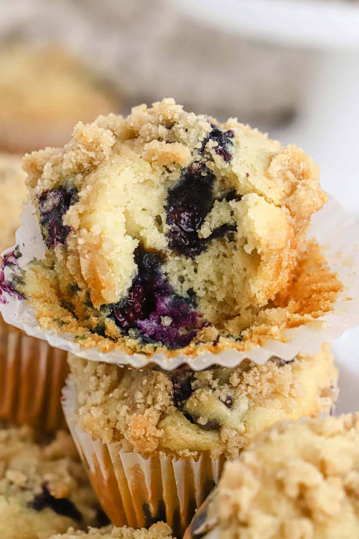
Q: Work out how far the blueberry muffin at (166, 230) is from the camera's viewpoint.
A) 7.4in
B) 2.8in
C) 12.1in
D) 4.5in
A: A)
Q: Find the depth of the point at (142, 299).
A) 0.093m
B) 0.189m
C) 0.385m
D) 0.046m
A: B)
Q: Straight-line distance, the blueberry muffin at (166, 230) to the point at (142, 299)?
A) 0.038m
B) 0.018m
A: B)
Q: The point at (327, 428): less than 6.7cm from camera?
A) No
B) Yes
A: A)
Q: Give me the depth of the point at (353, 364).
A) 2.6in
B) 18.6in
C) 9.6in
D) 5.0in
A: C)
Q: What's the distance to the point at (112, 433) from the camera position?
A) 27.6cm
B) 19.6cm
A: B)
